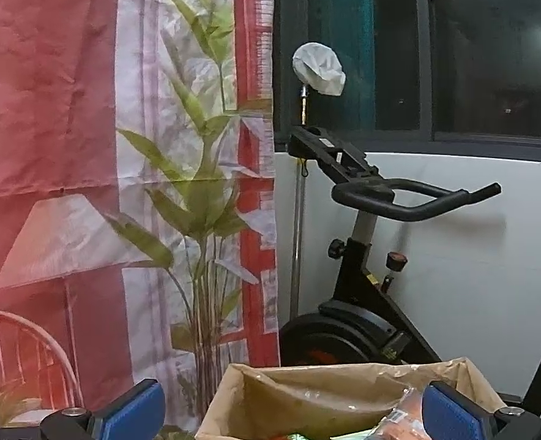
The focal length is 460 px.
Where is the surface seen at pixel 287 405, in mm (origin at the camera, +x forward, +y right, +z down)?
(535, 20, 229)

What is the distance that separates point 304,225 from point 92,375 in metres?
1.039

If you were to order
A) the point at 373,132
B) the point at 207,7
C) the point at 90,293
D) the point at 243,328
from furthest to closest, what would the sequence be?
the point at 373,132 → the point at 243,328 → the point at 207,7 → the point at 90,293

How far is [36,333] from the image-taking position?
1.981 ft

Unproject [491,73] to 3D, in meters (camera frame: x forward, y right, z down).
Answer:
(1.288, 0.688, -0.486)

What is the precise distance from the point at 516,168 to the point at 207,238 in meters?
0.871

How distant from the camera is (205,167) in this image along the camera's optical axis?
0.849m

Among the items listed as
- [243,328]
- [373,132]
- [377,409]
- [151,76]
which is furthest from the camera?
[373,132]

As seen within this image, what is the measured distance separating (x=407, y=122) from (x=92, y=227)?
1.163 meters

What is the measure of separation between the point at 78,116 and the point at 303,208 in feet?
3.428

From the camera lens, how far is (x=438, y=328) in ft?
4.346

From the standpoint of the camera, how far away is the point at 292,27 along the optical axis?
166.6 cm

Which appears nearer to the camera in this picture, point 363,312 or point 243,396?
point 243,396

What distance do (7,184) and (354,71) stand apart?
1379 mm

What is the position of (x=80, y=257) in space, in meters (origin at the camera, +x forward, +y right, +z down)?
(0.660, -0.292, 0.051)

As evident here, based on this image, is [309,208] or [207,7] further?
[309,208]

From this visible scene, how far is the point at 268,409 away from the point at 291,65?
4.496 ft

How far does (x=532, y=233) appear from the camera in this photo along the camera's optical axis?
44.38 inches

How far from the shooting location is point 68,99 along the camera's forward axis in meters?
0.623

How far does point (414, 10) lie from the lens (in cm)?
145.5

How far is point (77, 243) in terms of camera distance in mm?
655

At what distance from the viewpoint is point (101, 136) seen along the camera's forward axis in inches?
26.61

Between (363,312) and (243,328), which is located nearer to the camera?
(243,328)
